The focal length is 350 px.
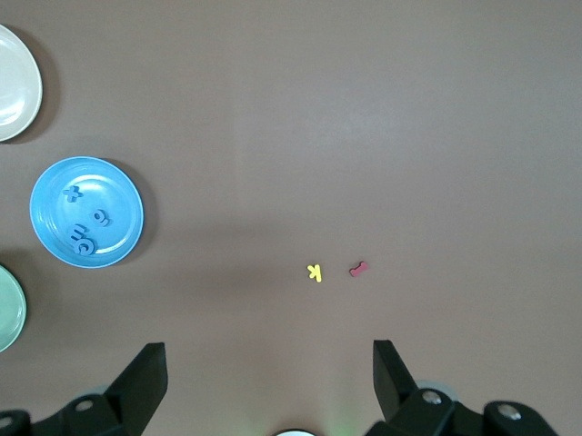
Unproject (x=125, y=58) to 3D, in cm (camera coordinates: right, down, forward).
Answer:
(-28.7, -27.7, 59.9)

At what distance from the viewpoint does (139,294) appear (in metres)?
0.66

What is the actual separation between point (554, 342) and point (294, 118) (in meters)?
0.66

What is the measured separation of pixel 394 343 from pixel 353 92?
0.48 meters

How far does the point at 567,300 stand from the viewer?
670mm

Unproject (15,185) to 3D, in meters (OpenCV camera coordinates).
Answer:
(-0.503, -0.061, 0.631)

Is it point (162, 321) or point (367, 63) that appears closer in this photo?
point (367, 63)

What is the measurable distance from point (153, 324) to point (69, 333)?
16.6 centimetres

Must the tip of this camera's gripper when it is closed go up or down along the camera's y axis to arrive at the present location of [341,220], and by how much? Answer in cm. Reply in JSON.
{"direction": "up", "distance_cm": 5.8}

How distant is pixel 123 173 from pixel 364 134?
42.6 centimetres

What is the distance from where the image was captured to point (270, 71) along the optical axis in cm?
60.3

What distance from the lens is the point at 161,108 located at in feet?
2.01

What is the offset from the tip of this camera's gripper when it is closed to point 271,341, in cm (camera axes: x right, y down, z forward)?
(-3.1, 17.6, 51.6)

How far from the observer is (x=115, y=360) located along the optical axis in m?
0.69

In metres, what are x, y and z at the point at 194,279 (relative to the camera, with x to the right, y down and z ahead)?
(-0.185, 0.112, 0.660)

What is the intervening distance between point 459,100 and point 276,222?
388 millimetres

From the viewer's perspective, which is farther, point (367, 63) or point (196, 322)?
point (196, 322)

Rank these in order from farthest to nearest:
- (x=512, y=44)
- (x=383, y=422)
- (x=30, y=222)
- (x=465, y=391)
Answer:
(x=465, y=391), (x=30, y=222), (x=512, y=44), (x=383, y=422)

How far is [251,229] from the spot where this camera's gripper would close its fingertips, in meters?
0.49

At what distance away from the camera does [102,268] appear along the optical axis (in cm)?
65.6

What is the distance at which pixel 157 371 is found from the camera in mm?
140

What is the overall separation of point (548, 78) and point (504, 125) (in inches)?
4.19

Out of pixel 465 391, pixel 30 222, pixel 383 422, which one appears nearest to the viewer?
pixel 383 422

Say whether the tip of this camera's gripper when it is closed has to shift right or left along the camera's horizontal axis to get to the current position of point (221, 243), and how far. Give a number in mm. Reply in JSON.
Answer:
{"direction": "left", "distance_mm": 121}

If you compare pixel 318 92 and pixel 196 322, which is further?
pixel 196 322

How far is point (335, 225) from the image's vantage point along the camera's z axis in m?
0.65

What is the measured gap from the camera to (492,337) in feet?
2.23
